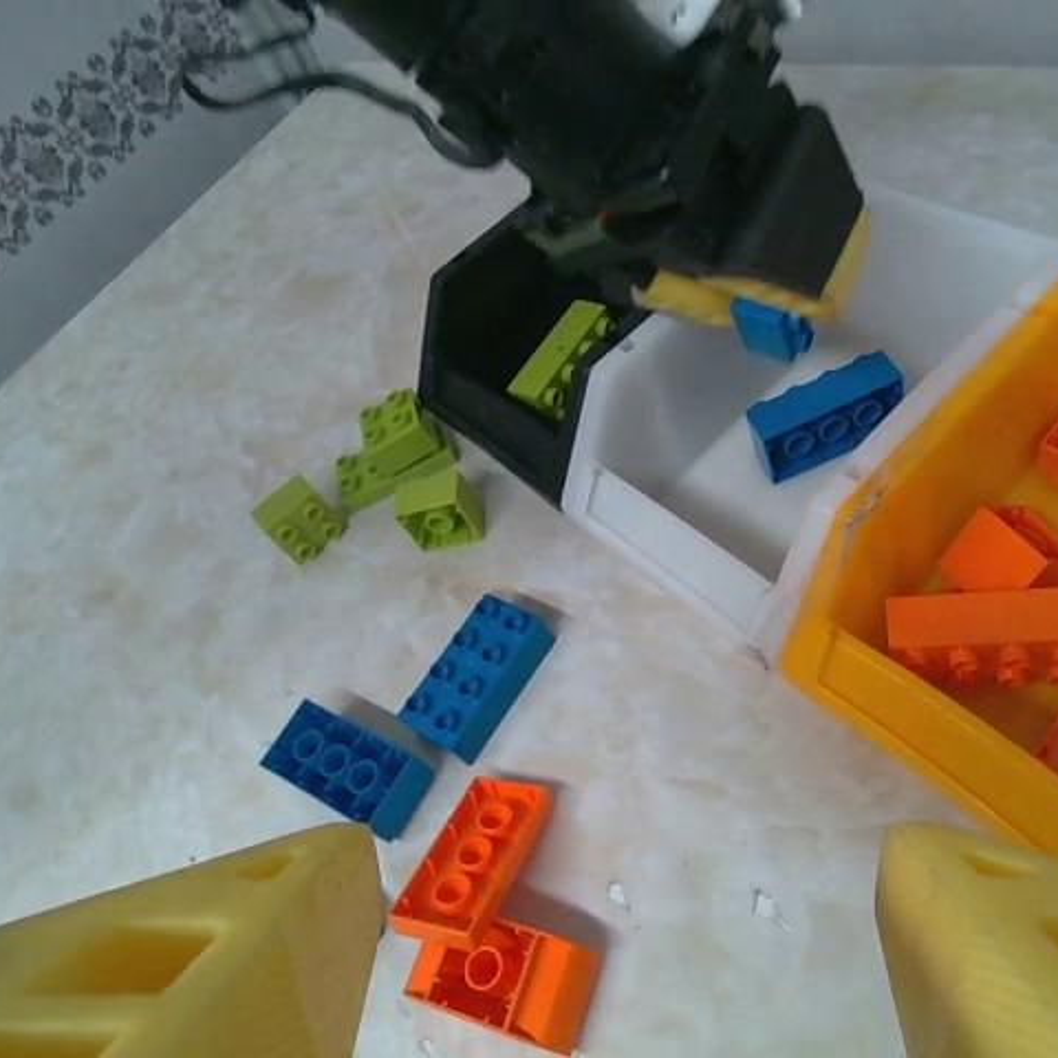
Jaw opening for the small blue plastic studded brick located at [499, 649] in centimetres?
3.6 centimetres.

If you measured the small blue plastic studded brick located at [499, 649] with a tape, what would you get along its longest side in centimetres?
6.2 centimetres.

